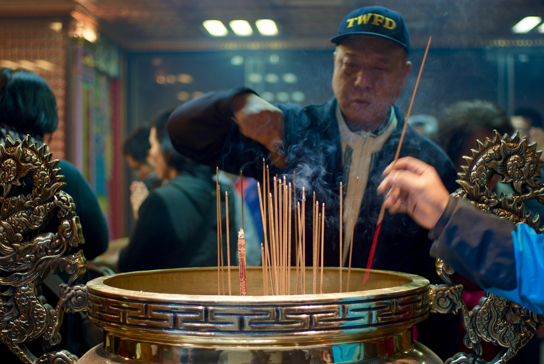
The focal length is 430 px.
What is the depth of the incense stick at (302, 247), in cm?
95.2
